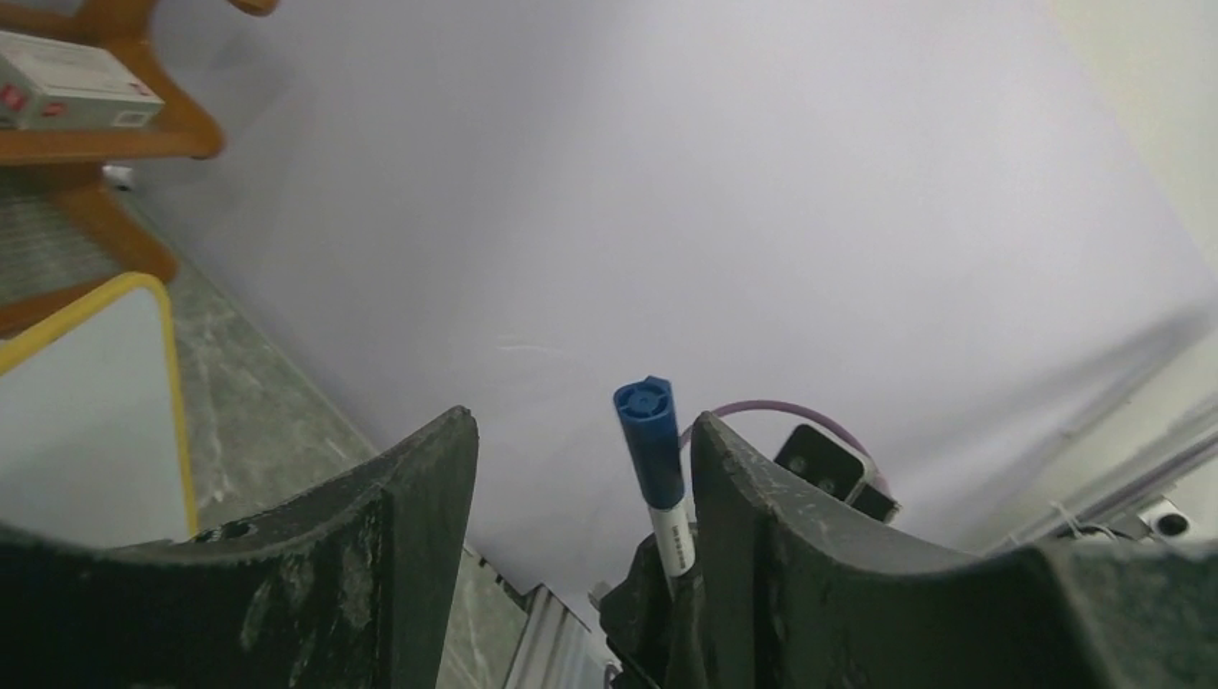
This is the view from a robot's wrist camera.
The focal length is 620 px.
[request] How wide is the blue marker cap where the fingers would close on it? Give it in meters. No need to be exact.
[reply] 0.01 m
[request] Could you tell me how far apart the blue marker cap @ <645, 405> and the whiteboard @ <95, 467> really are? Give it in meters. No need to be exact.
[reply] Around 0.25 m, point to point.
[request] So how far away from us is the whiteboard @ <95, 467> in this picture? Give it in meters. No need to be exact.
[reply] Maybe 0.25 m.
